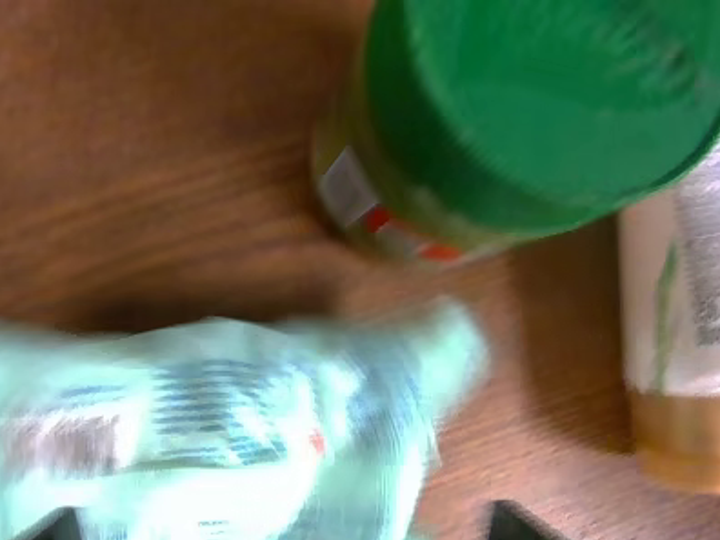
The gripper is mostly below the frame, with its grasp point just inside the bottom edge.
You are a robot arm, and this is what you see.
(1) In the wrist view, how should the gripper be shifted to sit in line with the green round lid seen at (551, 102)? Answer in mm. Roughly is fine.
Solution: right by 47 mm and up by 62 mm
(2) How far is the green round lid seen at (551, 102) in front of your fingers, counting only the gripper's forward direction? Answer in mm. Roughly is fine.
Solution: ~39 mm
